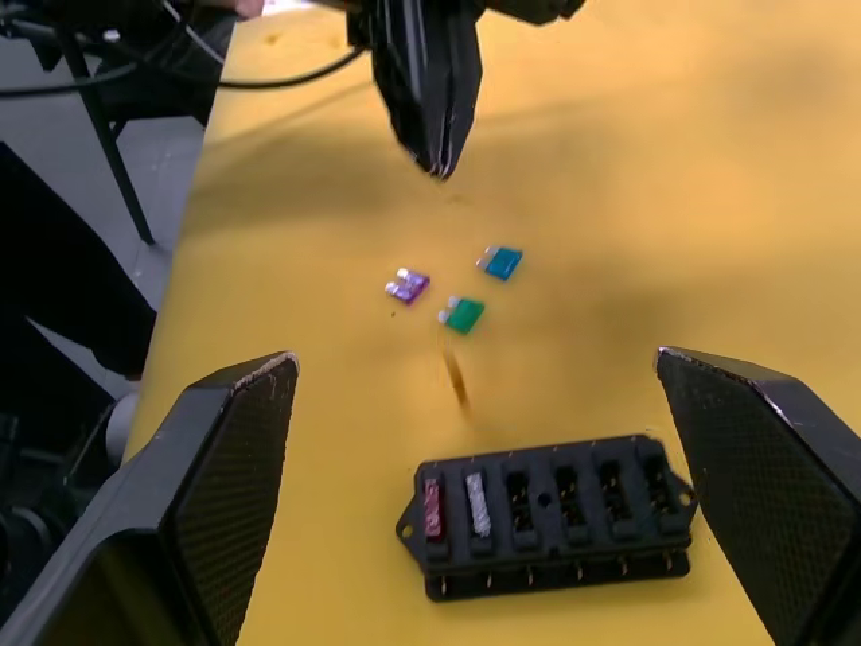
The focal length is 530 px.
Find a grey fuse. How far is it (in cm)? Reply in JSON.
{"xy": [478, 506], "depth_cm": 17.1}
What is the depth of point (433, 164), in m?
0.14
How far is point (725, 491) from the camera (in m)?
0.08
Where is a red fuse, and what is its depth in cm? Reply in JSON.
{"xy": [432, 509], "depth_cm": 17.3}
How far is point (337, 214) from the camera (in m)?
0.30
